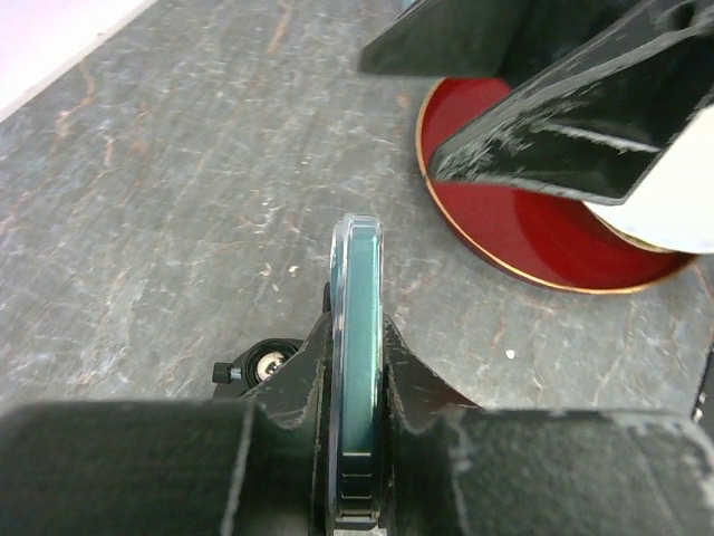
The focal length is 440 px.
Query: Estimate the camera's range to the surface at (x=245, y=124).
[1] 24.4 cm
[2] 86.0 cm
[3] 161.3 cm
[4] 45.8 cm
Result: [4]
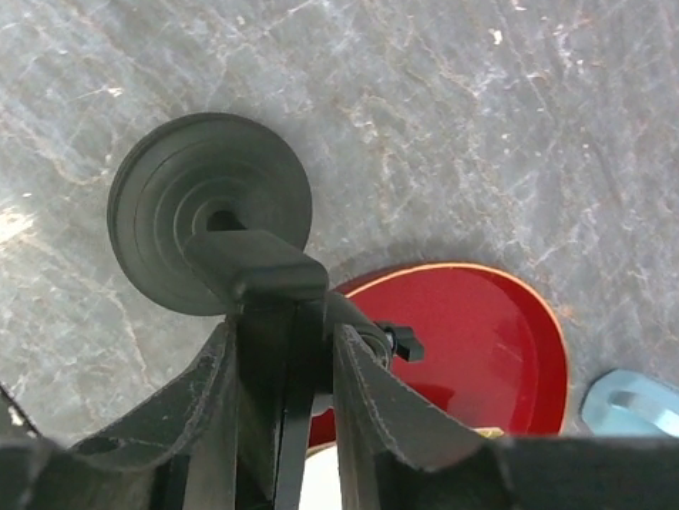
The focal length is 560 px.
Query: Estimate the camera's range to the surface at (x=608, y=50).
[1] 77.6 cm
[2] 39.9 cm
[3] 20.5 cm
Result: [2]
